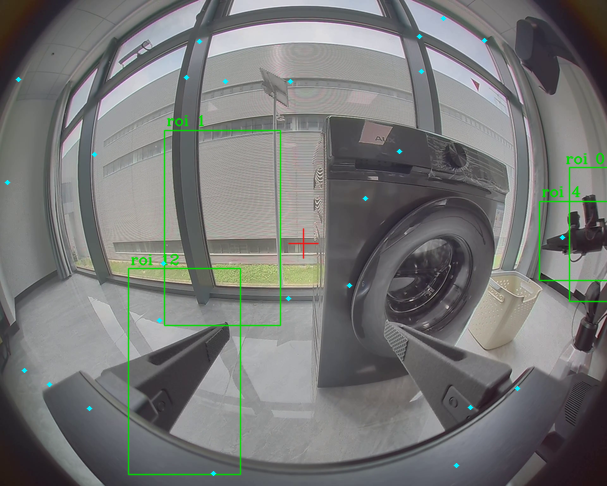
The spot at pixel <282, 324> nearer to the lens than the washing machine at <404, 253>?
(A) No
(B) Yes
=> (A) No
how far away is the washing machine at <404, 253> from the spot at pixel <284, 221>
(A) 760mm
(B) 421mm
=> (A) 760mm
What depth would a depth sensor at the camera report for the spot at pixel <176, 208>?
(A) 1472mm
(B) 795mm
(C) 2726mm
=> (B) 795mm
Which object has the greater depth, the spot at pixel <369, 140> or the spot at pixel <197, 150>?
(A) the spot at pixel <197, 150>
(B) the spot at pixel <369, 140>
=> (A) the spot at pixel <197, 150>
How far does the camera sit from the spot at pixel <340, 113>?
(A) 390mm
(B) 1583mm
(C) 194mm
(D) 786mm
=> (D) 786mm
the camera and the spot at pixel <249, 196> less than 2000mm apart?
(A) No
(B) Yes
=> (B) Yes
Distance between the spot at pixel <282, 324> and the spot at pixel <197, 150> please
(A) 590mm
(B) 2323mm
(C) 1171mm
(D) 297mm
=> (C) 1171mm
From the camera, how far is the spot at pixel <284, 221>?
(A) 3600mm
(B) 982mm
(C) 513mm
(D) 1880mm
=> (B) 982mm
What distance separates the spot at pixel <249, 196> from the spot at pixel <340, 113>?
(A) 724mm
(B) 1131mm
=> (A) 724mm
